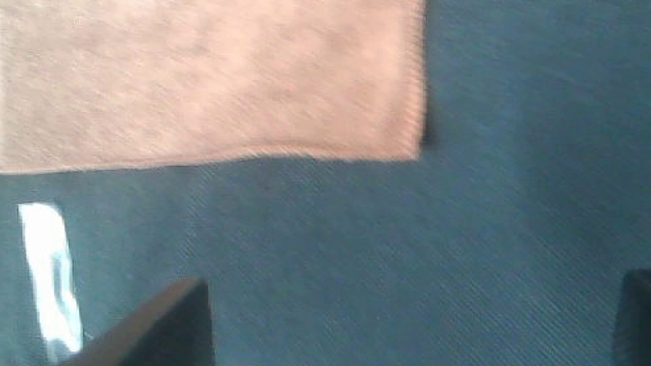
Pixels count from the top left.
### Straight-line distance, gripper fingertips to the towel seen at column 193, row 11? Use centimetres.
20.4 cm

